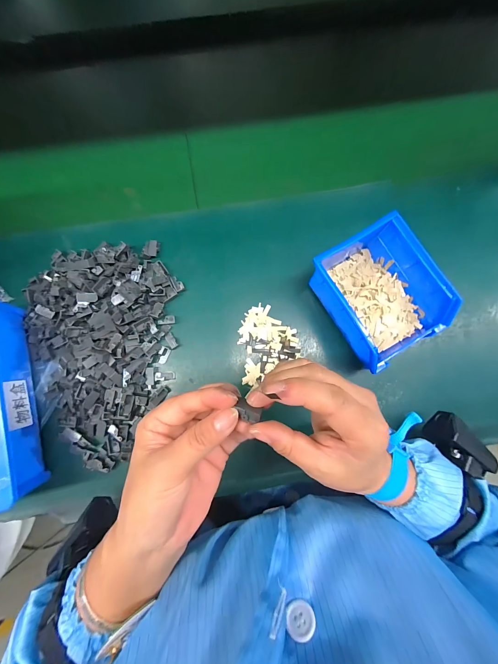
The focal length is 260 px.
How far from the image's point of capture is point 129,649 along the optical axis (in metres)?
0.156

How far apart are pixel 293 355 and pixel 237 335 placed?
73 mm

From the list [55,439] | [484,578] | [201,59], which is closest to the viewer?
[484,578]

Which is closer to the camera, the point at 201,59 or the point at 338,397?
the point at 338,397

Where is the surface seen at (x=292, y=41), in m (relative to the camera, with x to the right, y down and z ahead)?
(0.112, -0.757, 0.674)

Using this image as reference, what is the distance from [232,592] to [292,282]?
0.296 meters

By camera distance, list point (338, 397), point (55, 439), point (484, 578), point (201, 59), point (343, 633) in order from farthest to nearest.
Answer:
point (201, 59), point (55, 439), point (484, 578), point (343, 633), point (338, 397)

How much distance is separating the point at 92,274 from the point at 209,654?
0.340 meters

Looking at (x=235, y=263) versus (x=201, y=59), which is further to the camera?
(x=201, y=59)

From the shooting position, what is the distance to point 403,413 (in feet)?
1.020

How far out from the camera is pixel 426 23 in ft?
1.930

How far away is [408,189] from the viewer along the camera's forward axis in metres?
0.371

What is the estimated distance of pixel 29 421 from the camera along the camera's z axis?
284 mm

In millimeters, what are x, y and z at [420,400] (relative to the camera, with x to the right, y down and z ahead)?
(212, 85, 320)

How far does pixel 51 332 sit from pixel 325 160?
449mm

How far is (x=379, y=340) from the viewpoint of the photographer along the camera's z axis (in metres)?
0.309

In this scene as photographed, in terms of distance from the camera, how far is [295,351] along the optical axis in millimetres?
321

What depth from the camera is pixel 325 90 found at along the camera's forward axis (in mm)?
747

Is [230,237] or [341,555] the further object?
[230,237]

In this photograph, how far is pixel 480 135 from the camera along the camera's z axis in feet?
1.301

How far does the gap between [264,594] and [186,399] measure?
138 mm

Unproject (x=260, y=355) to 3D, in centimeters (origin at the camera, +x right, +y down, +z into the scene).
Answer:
(1.4, 3.0, 32.0)

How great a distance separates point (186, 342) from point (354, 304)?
0.212m
